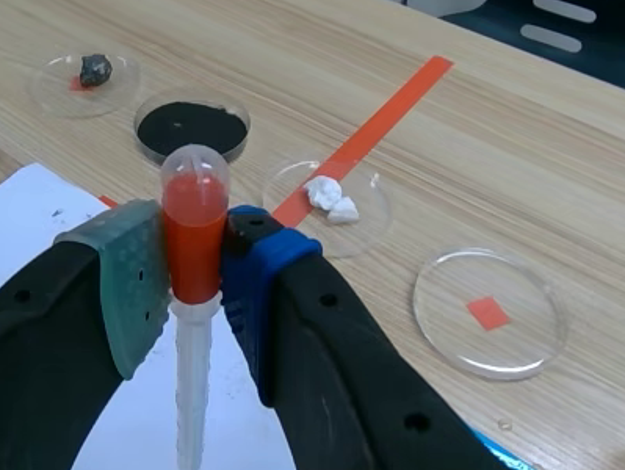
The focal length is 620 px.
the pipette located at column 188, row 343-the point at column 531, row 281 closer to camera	pipette located at column 188, row 343
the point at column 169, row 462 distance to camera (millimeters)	309
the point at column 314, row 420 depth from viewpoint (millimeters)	81
